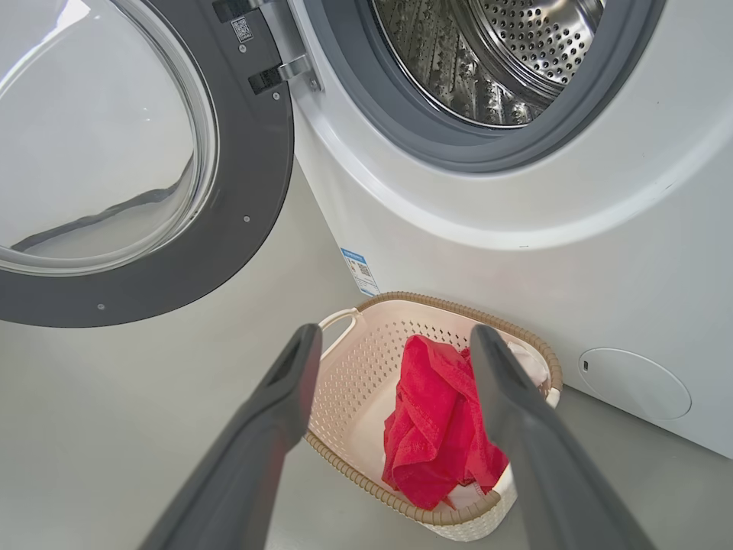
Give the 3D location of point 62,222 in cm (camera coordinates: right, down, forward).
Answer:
(-30.0, -5.2, 37.8)

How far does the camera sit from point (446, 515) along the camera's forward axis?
0.32 meters

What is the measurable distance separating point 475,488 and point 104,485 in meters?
0.55

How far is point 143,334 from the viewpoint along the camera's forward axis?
2.790 ft

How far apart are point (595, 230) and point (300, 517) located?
436 mm

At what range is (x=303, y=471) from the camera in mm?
481

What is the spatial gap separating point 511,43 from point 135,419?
33.76 inches

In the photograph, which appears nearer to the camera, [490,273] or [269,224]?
[490,273]

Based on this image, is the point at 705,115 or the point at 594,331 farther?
the point at 594,331

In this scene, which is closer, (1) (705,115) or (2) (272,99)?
(1) (705,115)

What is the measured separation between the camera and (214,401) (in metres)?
0.64

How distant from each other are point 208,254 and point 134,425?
1.279 feet

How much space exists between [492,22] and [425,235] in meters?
0.35

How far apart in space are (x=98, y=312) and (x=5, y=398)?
651 millimetres

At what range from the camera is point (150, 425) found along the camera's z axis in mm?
640

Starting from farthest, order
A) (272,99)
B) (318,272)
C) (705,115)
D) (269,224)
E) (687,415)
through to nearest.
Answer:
(318,272) → (269,224) → (272,99) → (687,415) → (705,115)

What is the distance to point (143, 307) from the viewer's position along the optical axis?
0.47 meters

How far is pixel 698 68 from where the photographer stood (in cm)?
18.7

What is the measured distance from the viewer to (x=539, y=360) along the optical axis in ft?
1.15

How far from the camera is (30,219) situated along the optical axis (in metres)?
0.36

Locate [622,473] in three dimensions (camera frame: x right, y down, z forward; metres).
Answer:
(0.256, 0.199, 0.355)

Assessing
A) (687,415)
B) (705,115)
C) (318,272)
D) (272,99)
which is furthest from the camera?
(318,272)

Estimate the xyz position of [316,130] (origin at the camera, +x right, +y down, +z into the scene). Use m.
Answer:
(-0.060, -0.179, 0.467)
